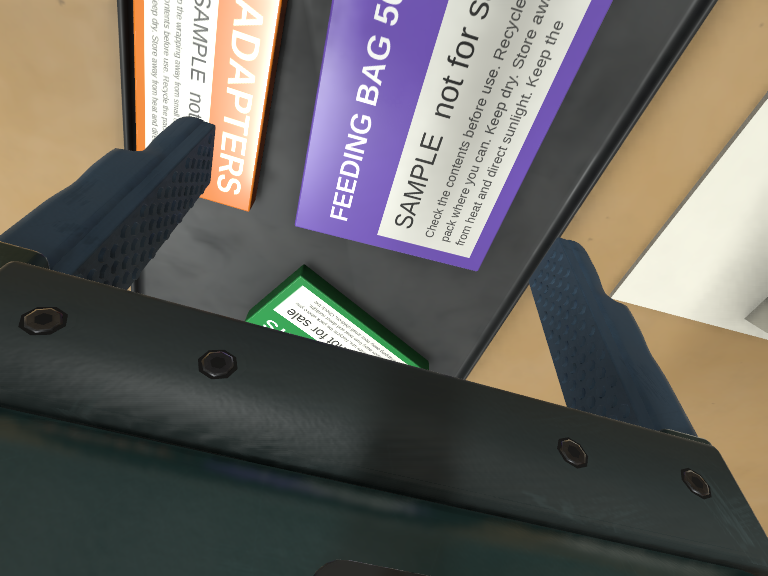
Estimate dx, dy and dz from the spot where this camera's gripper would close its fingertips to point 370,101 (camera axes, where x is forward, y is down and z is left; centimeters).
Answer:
(4.7, -5.4, 0.7)

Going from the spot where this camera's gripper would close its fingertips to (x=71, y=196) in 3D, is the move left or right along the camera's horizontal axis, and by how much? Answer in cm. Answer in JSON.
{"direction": "left", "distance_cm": 6.3}

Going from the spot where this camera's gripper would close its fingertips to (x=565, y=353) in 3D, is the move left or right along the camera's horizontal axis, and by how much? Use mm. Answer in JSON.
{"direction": "right", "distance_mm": 49}

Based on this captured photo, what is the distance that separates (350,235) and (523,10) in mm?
123

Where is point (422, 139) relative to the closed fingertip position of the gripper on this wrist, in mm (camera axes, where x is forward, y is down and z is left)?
(56, -41, -16)

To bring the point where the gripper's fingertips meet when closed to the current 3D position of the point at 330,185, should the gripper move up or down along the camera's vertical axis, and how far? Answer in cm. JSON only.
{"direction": "up", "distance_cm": 2.4}

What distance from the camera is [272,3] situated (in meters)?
0.177

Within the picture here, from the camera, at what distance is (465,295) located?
0.910 ft

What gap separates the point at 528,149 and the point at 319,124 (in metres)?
0.093

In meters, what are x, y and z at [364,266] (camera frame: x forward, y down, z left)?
(0.268, -0.012, 0.011)

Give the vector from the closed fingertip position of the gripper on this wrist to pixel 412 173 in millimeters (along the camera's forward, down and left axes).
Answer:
(67, -28, -12)

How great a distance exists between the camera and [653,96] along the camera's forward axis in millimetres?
196

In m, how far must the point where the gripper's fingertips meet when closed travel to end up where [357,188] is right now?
0.077

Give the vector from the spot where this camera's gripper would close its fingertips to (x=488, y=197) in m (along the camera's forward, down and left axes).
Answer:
(0.072, -0.018, -0.049)

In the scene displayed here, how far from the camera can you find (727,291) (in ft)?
0.876

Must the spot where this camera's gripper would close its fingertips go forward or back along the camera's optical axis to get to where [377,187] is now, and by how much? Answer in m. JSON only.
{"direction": "forward", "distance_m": 0.072}

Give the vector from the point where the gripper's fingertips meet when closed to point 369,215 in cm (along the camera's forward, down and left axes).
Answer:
(8.2, -1.1, 0.8)

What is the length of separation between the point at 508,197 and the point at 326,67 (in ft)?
0.329

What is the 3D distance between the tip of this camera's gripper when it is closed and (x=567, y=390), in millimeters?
76

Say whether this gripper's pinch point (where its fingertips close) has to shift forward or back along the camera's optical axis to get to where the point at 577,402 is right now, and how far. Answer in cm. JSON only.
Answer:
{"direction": "back", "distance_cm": 3.2}
